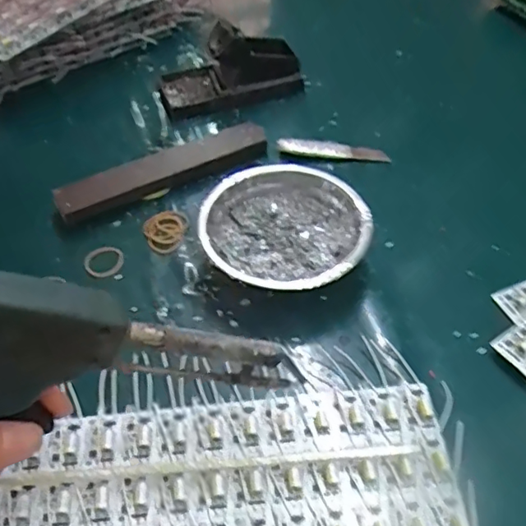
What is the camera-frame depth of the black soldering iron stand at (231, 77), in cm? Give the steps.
Edge pixels: (158, 90), (298, 59)
Actual size across the line of sight ~ 14.6 cm
Size in the image = sqrt((298 - 158)**2 + (90 - 59)**2) = 143 px
Focal length ~ 550 px
Depth = focal length * actual size / size in the image = 550 * 14.6 / 143 = 56.2 cm
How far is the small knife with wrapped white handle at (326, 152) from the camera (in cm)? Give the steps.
Edge pixels: (276, 145), (387, 155)
Actual size across the line of sight ~ 10.6 cm
Size in the image = sqrt((387 - 276)**2 + (155 - 145)**2) = 111 px
Depth = focal length * actual size / size in the image = 550 * 10.6 / 111 = 52.5 cm
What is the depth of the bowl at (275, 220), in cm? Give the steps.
Edge pixels: (197, 226), (373, 226)
Actual size across the line of sight ~ 13.9 cm
Size in the image = 373 - 197 = 176 px
Depth = focal length * actual size / size in the image = 550 * 13.9 / 176 = 43.4 cm
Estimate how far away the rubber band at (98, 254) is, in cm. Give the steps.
Edge pixels: (83, 262), (124, 262)
Actual size across the line of sight ~ 3.3 cm
Size in the image = 124 - 83 = 41 px
Depth = focal length * actual size / size in the image = 550 * 3.3 / 41 = 44.3 cm
